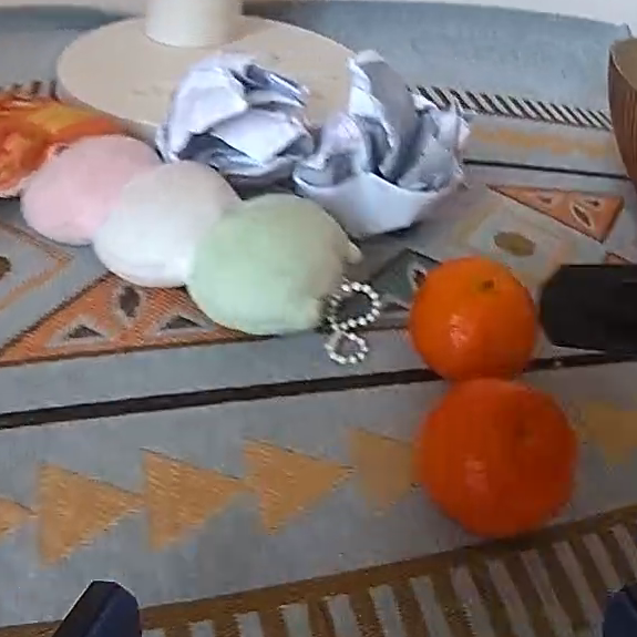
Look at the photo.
* **the pastel plush at (273, 258)_width:** 38 mm
* **the pastel plush at (273, 258) distance from the white desk lamp at (125, 69):** 166 mm
* **the white desk lamp or the pastel plush at (273, 258) nearer camera:** the pastel plush
